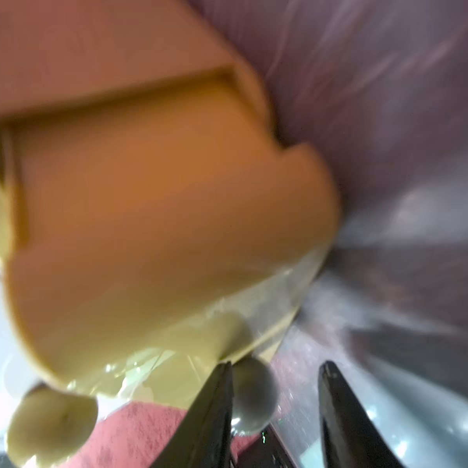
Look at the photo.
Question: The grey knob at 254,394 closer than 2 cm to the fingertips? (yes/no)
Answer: Yes

